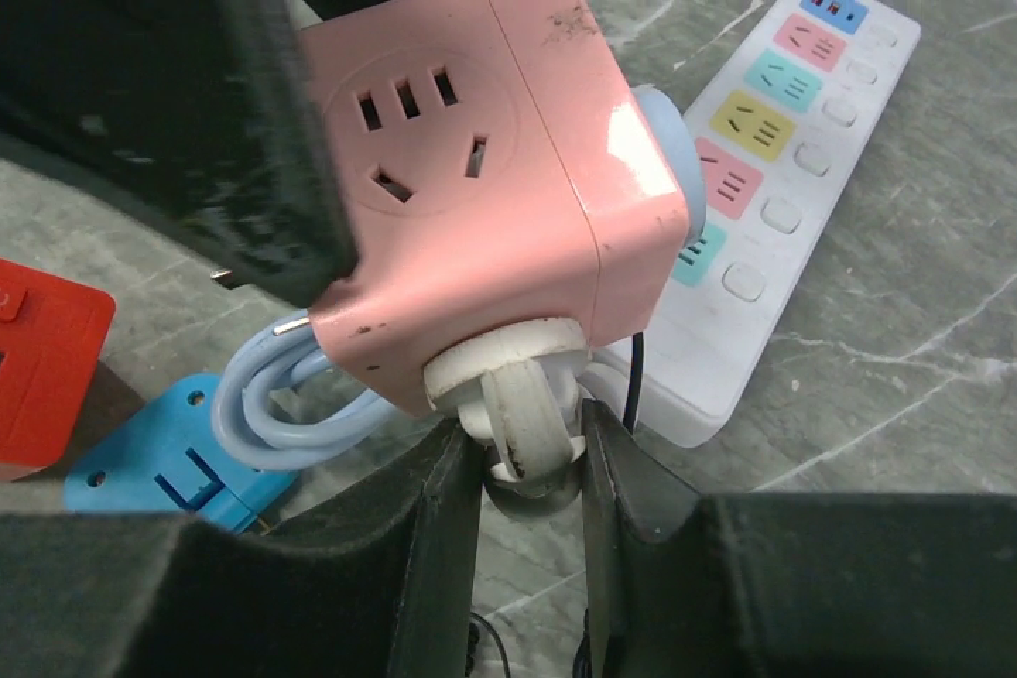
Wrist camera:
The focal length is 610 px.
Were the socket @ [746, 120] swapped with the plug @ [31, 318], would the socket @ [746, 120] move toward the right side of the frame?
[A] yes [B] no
B
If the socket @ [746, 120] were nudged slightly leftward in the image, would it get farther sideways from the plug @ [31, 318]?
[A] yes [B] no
B
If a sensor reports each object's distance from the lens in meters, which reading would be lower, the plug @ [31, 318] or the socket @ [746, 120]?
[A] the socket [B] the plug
B
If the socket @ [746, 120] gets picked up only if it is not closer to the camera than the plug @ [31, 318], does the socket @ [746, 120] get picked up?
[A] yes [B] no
A
